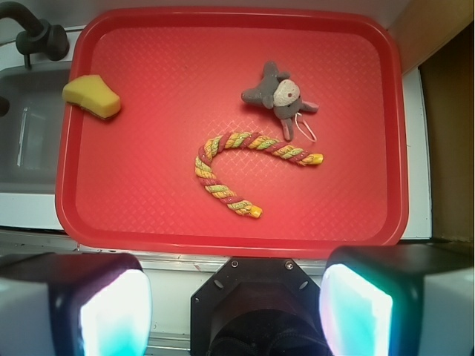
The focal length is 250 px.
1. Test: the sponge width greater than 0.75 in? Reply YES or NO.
YES
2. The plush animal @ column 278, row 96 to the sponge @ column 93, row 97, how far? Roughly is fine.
9 in
